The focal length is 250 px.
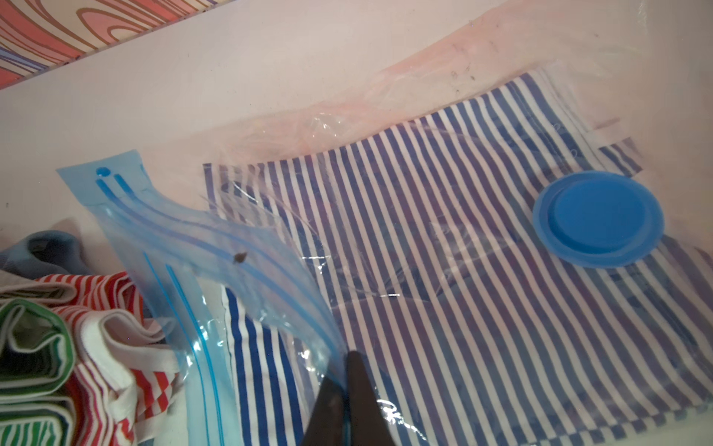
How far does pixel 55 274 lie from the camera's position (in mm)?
204

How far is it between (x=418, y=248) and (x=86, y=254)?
0.294 m

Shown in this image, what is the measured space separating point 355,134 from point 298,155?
5.3cm

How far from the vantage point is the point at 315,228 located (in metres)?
0.198

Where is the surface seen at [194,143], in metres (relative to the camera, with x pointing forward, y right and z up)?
(0.244, -0.148, 0.072)

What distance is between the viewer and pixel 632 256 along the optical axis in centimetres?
14.7

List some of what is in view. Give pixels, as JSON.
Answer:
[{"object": "light-blue zip strip", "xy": [162, 216]}, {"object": "clear vacuum bag", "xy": [424, 116]}]

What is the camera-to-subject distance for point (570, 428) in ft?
0.462

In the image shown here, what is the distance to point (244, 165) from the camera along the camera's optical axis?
22.6 cm

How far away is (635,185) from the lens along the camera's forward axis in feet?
0.516

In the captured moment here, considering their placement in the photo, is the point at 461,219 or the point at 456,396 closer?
the point at 456,396

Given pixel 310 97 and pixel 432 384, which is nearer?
pixel 432 384

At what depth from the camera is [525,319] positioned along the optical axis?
15.9 centimetres

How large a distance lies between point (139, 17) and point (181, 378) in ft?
1.285

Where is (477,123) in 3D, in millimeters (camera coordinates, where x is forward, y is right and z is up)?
(202, 107, 75)

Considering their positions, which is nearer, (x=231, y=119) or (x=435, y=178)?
(x=435, y=178)

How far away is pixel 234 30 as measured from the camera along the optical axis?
28.3 centimetres

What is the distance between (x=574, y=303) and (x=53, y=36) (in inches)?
23.26
